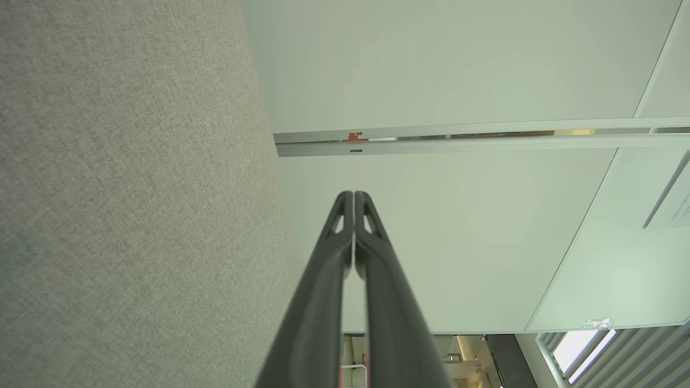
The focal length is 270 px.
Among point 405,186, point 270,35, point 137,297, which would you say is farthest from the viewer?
point 405,186

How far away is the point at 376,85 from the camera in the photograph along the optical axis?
0.661 meters

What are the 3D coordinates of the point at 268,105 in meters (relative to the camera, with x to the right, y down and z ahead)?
(-0.203, -0.215, 0.703)

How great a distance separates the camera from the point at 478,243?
0.900m

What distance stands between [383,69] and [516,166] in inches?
18.37

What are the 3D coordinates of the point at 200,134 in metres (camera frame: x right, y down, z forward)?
(-0.122, -0.044, 0.222)

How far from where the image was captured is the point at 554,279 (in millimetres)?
950

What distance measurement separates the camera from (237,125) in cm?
29.0

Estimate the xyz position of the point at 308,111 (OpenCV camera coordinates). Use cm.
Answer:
(-9.4, -20.0, 70.6)

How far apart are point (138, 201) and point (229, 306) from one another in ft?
0.484

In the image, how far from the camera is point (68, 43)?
123 millimetres

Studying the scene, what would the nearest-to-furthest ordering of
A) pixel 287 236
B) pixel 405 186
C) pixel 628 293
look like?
pixel 287 236
pixel 405 186
pixel 628 293

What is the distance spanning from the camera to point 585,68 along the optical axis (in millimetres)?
590

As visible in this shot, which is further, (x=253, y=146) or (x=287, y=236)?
(x=287, y=236)

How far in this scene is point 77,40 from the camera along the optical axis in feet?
0.415

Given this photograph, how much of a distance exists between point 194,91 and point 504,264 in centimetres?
107.8

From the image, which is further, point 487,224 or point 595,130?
point 487,224

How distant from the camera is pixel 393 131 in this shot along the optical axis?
28.40 inches

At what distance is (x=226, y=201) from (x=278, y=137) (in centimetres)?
52.1

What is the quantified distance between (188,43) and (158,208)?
13.6cm

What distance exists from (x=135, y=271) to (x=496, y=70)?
0.751 m

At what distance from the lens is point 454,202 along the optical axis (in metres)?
0.824

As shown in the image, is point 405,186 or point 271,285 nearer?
point 271,285
